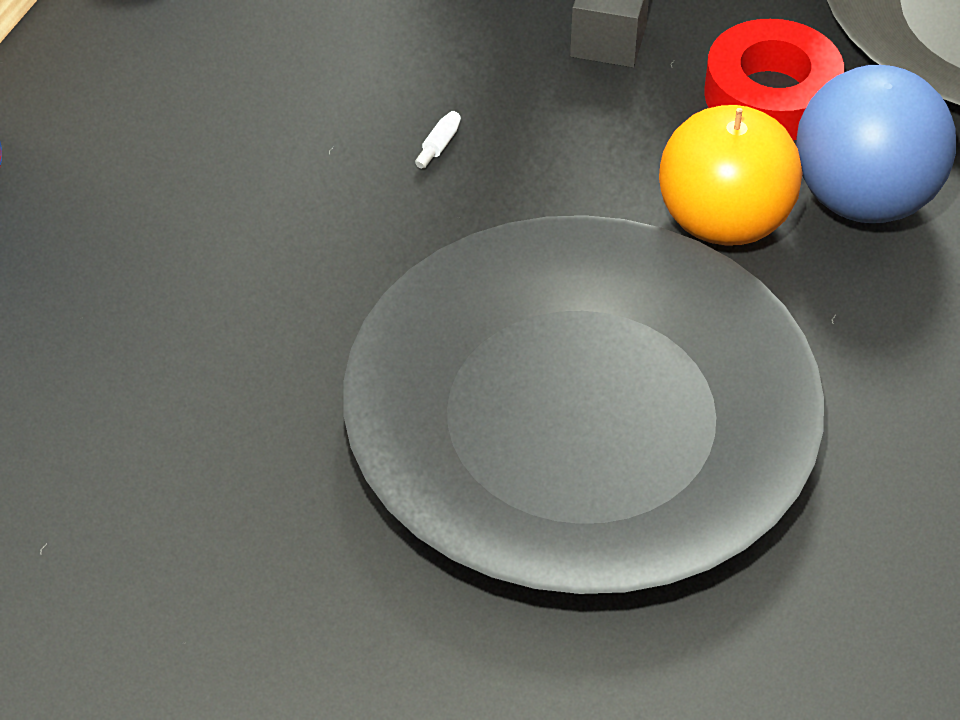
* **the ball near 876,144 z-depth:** 80.8 cm.
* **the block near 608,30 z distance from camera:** 90.6 cm.
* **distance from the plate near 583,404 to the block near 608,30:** 20.6 cm.
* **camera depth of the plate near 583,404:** 78.9 cm.
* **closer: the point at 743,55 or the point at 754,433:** The point at 754,433.
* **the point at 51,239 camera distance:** 85.1 cm.
